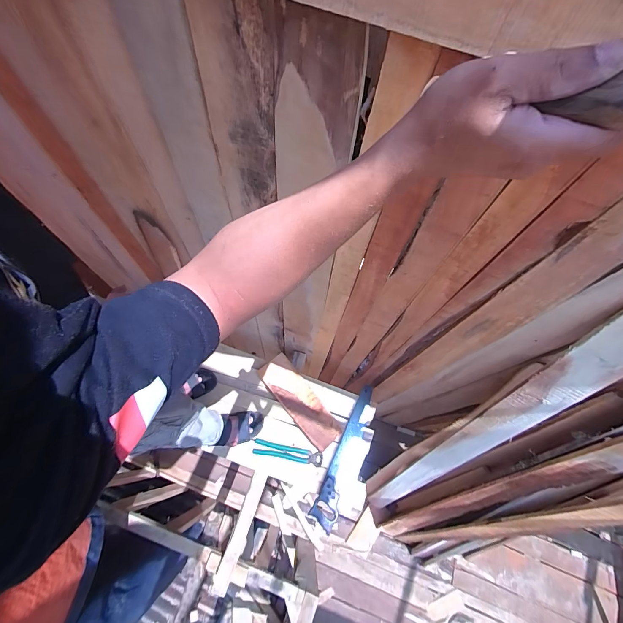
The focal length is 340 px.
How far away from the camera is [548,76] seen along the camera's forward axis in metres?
0.17

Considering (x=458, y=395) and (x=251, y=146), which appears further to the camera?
(x=458, y=395)

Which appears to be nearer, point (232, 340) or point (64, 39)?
point (64, 39)

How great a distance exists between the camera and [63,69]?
1.727 ft

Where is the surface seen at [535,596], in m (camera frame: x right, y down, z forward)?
(1.155, 1.469, 1.729)

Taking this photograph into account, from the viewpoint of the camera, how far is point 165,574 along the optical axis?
1.32m

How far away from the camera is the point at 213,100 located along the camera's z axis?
1.526 feet

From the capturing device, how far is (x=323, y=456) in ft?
3.88

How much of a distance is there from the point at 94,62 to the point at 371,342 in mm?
869

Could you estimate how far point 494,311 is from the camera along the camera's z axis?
2.154ft

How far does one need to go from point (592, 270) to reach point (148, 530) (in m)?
1.46

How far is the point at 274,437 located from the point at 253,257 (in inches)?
41.22

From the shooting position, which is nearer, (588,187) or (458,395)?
(588,187)

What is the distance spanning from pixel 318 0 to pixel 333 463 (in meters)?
1.20

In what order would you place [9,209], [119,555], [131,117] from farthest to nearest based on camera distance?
1. [119,555]
2. [9,209]
3. [131,117]

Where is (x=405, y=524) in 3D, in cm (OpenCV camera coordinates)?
(44.5, 100.8, 159.0)

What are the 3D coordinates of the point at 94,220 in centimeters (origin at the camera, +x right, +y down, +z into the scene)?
(-59.1, -24.9, 91.3)

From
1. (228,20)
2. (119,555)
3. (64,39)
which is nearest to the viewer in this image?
(228,20)

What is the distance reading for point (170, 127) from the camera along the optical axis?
21.30 inches

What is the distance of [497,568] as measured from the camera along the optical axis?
1.77 m

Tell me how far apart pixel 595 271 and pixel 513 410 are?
422mm

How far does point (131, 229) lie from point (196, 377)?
0.58 metres

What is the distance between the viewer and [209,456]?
1.91m
